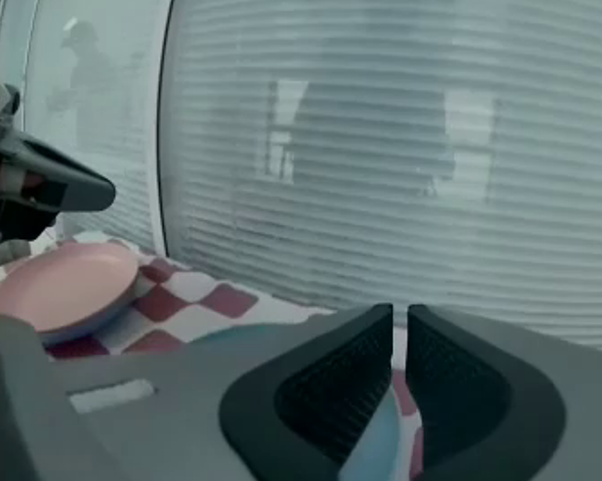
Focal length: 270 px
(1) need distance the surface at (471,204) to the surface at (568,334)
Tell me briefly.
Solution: 28.2 centimeters
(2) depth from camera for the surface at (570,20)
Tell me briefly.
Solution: 14.3 centimeters or so.
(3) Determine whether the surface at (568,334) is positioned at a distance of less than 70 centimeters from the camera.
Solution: yes
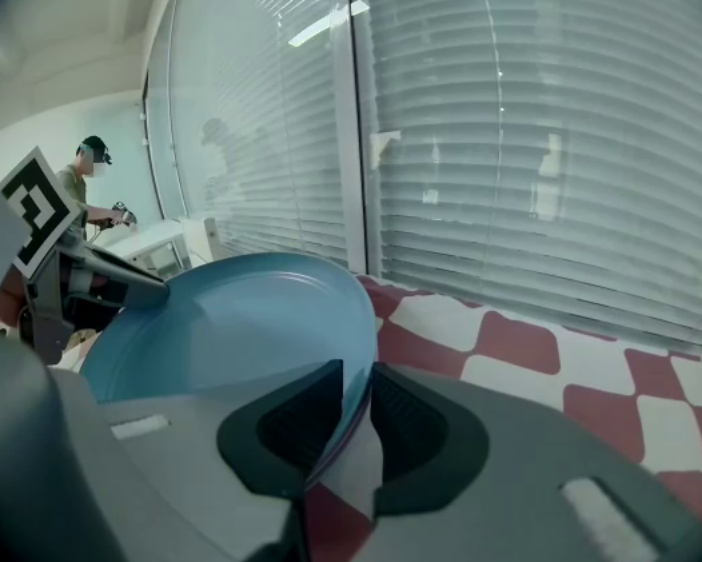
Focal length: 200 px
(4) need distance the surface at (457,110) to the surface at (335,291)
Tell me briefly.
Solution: 22.1 centimeters
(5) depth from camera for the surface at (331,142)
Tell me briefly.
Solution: 25.6 centimeters or so.
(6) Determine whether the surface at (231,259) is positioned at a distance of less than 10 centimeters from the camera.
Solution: no
